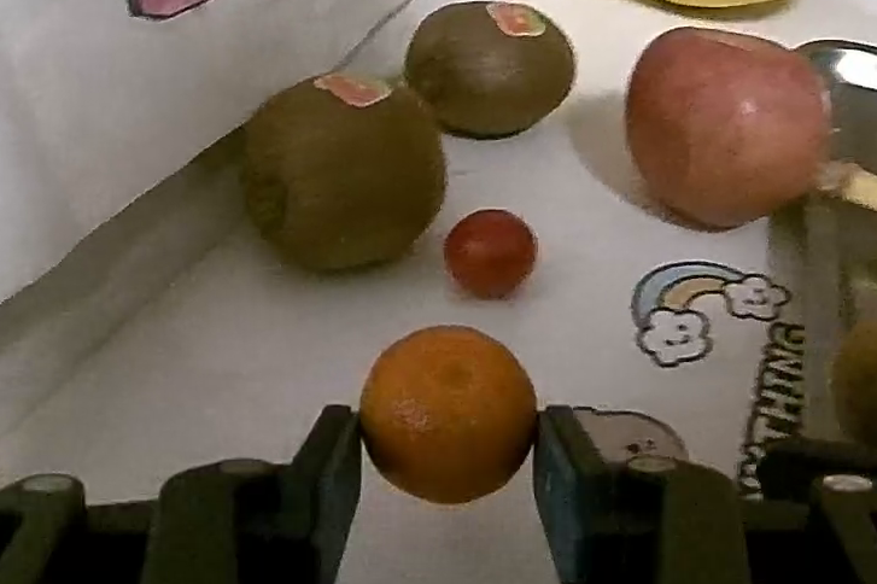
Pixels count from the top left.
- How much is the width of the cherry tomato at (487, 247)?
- 2.5 cm
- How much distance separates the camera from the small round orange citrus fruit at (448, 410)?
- 15.0 cm
